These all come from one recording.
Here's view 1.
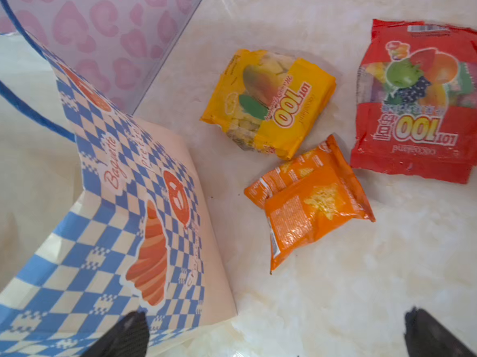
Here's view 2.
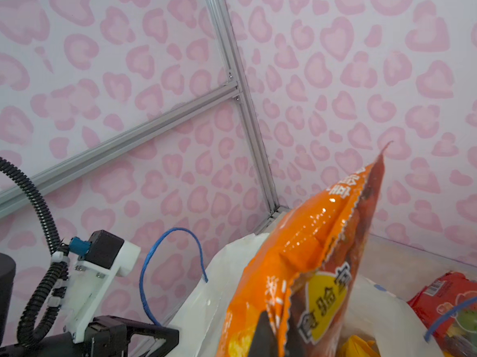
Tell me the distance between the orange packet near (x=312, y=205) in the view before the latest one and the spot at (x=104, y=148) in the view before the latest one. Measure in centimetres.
Approximately 20.3 cm

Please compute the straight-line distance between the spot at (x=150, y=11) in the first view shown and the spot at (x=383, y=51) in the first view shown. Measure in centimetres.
Approximately 52.3 cm

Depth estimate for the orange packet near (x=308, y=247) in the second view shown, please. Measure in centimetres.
Approximately 9.3 cm

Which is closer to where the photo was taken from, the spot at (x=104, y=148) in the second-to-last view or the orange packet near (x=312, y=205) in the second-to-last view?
The spot at (x=104, y=148) in the second-to-last view

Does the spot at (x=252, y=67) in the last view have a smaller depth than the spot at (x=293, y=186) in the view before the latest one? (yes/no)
No

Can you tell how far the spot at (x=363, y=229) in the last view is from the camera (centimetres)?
Approximately 10.2 cm

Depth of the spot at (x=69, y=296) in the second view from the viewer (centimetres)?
Approximately 28.1 cm

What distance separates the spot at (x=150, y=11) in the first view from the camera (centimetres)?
Approximately 62.0 cm

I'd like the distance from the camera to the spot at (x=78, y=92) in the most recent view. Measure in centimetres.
Approximately 54.9 cm

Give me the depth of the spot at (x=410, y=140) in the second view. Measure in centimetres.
Approximately 50.6 cm

